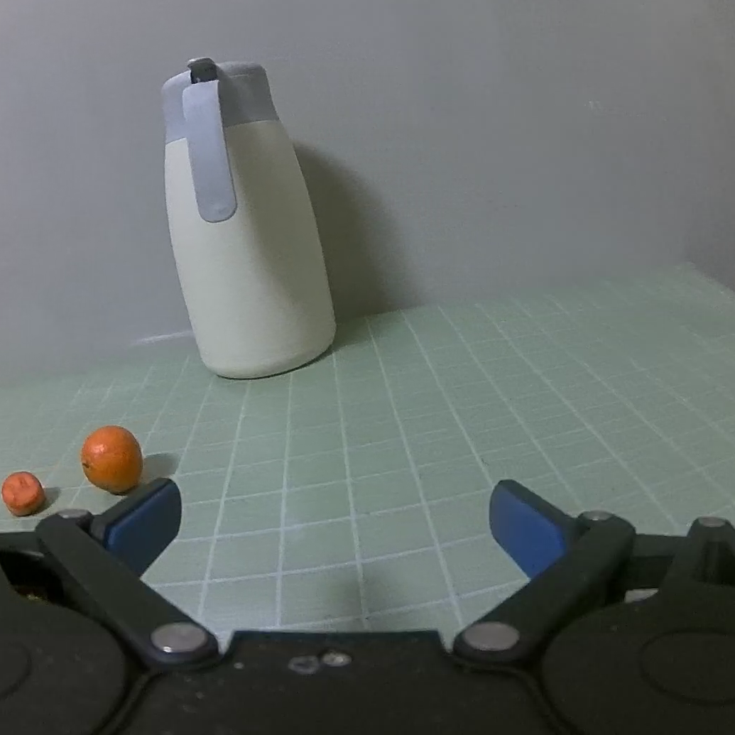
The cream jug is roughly 0.12 m across.
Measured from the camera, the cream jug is 0.41 m away.
